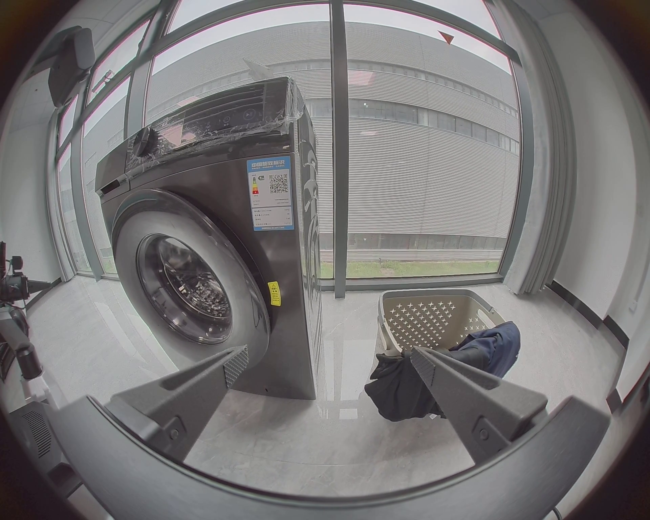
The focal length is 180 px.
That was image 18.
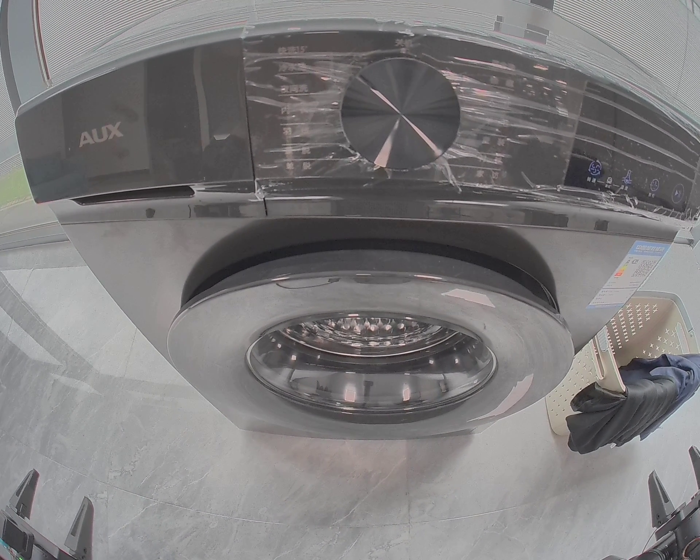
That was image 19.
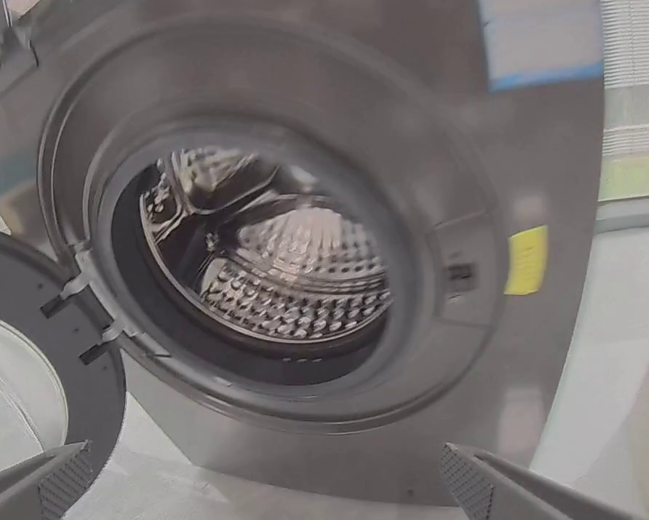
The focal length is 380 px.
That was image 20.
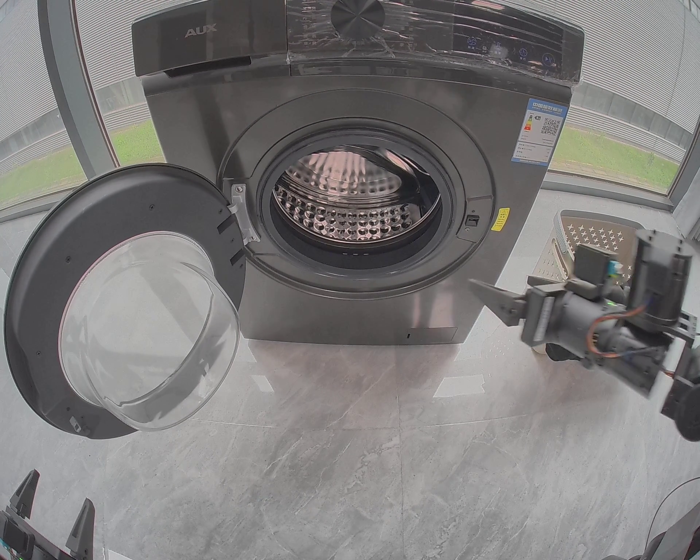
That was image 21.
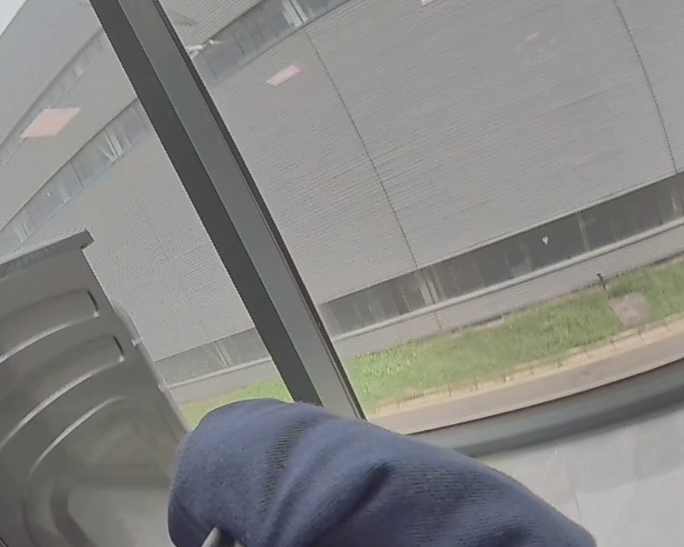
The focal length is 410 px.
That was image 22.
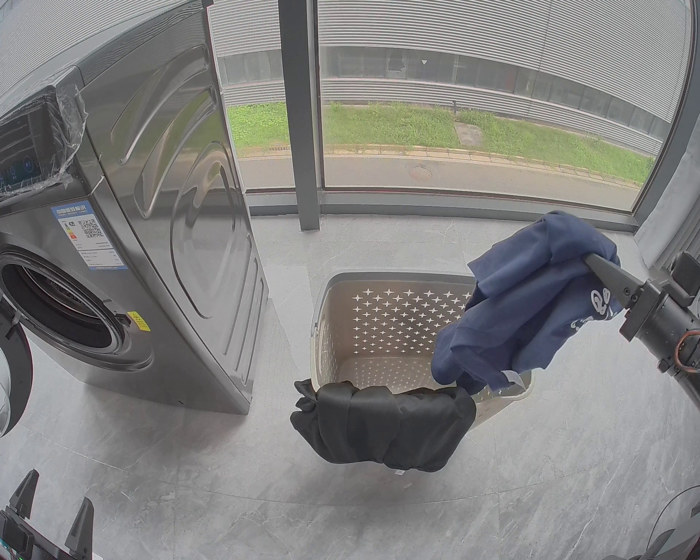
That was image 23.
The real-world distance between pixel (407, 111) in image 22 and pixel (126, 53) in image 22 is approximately 590 millimeters.
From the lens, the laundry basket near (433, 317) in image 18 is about 569 millimeters away.
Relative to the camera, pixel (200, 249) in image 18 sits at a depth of 264 millimeters.
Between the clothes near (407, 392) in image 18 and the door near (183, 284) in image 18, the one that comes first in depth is the clothes.
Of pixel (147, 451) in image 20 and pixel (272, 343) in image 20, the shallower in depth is pixel (272, 343) in image 20.
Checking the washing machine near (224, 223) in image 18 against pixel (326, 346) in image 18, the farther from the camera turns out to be pixel (326, 346) in image 18.
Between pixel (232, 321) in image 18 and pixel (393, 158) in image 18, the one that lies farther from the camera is pixel (393, 158) in image 18.
